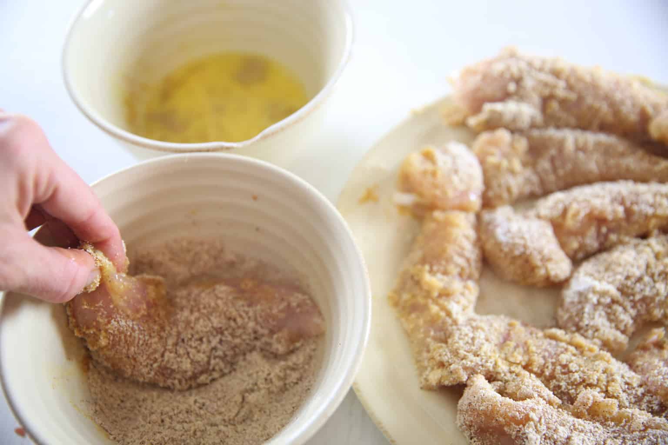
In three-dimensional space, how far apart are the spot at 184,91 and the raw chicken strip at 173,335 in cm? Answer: 17.0 cm.
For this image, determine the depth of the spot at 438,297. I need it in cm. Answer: 38.0 cm.
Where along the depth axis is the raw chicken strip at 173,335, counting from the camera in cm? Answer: 34.6 cm.
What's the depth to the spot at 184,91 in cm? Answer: 46.0 cm.
